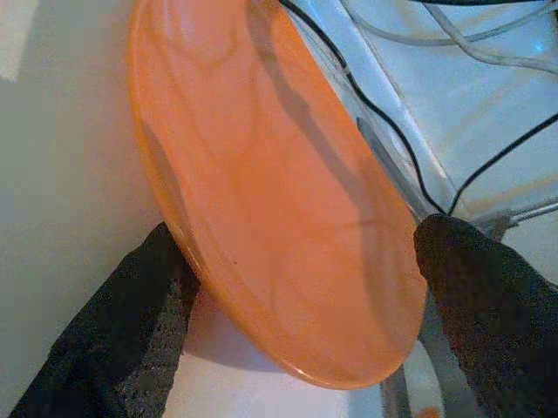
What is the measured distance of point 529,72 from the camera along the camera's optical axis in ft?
1.251

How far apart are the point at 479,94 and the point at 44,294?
1.529ft

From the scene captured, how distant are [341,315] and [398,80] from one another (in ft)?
1.184

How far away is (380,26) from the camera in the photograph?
1.248 ft

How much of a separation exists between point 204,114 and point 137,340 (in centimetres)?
8.9

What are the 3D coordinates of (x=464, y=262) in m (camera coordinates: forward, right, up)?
(0.079, 0.041, -0.012)

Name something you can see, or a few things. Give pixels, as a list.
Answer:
- plate [270, 192]

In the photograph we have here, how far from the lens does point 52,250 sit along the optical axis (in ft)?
0.260

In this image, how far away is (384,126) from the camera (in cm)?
44.2

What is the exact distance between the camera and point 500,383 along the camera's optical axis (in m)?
0.064

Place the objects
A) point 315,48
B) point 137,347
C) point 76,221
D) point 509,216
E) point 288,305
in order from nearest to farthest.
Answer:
point 137,347 → point 76,221 → point 288,305 → point 315,48 → point 509,216

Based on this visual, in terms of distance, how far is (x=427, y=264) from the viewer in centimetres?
9.5

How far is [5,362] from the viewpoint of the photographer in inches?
2.66

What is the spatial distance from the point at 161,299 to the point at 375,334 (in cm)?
11.0

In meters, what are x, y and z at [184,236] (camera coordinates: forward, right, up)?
(0.082, -0.023, -0.006)

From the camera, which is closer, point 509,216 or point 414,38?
point 414,38

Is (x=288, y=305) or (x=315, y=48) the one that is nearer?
(x=288, y=305)

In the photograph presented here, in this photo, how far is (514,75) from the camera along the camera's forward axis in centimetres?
38.7
